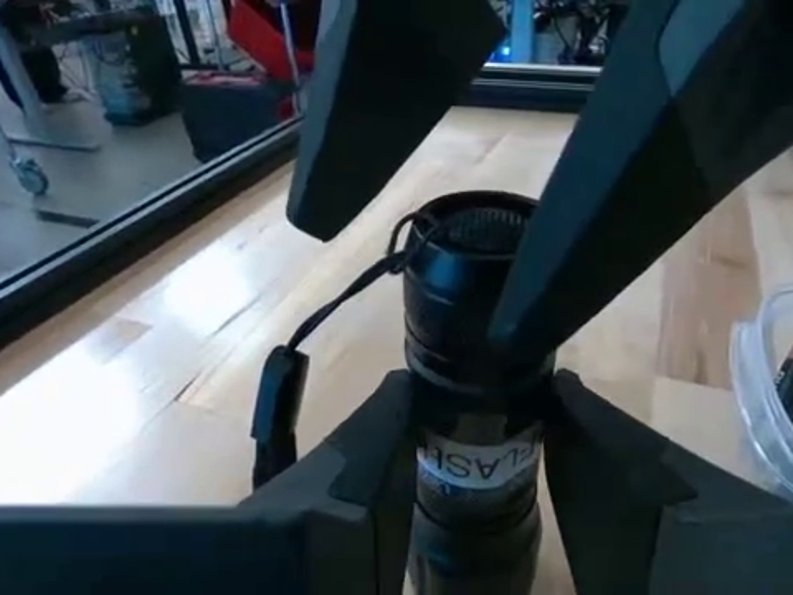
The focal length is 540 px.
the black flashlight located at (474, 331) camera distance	8.7cm.
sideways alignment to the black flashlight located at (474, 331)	Left: 0.3cm.
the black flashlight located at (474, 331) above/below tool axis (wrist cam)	Up: 2.1cm.
